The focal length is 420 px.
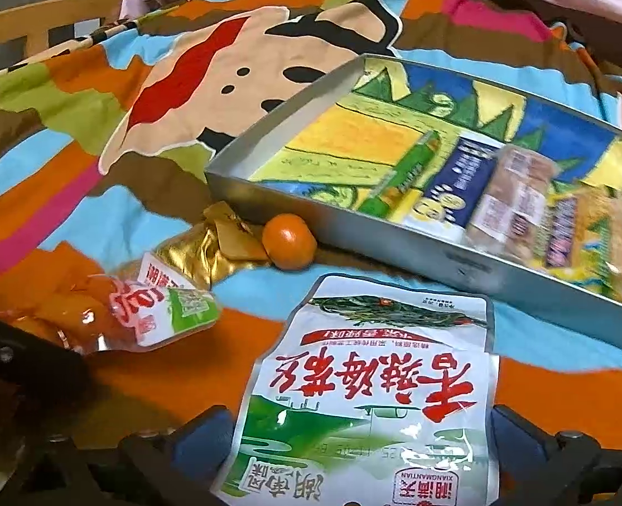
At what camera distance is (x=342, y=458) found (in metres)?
0.106

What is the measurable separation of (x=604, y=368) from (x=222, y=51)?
0.457m

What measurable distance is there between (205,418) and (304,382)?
0.116 ft

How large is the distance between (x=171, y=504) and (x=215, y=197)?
24.2cm

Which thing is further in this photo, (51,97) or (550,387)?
(51,97)

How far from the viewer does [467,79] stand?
0.373m

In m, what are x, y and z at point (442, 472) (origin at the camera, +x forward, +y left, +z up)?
(0.097, -0.035, -0.058)

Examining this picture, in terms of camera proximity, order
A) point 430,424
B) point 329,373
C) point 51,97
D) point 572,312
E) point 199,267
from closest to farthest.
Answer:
point 430,424, point 329,373, point 572,312, point 199,267, point 51,97

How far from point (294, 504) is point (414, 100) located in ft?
1.232

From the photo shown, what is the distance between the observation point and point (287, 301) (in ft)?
0.717

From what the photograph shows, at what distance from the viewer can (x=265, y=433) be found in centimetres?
11.7

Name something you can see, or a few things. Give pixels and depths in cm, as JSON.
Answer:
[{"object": "white-and-green seaweed packet", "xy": [371, 390], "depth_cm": 12.3}]

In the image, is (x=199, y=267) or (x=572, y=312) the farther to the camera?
(x=199, y=267)

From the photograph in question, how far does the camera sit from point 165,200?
28.2cm

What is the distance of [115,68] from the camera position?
448 mm

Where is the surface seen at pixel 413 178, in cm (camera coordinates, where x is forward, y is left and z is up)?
(28.8, -7.1, 5.4)

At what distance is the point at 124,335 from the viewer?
146 millimetres

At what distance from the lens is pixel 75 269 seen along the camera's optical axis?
0.210 meters
